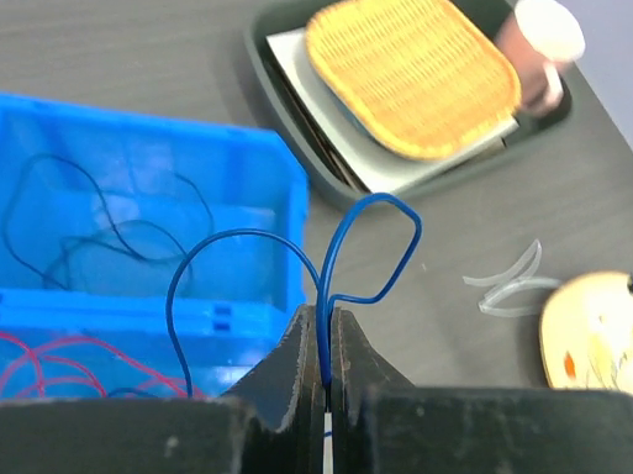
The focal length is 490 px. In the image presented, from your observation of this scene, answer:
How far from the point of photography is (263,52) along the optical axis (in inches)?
20.00

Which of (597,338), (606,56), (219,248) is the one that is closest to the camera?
(219,248)

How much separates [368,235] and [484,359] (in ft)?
0.550

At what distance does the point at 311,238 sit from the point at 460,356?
0.184m

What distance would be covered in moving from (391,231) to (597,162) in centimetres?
31.7

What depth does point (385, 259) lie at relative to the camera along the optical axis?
1.586 ft

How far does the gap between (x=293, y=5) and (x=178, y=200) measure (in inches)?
9.33

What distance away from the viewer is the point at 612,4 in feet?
2.129

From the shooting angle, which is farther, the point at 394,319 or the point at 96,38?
the point at 96,38

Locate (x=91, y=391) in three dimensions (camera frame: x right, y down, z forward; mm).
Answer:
(-174, 120, 376)

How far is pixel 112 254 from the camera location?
16.67 inches

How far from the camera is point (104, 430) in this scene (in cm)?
3.3

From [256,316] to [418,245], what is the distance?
0.774 feet

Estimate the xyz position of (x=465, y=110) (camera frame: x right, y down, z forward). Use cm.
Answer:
(15.2, -12.8, 49.2)

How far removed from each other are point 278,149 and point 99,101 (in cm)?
21.7

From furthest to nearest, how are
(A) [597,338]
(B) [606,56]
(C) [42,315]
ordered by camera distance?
(B) [606,56]
(A) [597,338]
(C) [42,315]

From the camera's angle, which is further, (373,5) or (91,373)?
(373,5)

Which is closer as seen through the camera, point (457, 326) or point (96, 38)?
point (457, 326)

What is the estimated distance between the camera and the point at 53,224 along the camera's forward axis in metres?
0.423

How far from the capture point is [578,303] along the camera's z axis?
49.2cm

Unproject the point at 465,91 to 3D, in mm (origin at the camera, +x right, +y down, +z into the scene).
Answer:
(156, -151, 507)

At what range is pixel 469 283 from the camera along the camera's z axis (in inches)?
19.44

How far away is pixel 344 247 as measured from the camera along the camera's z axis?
0.479 meters
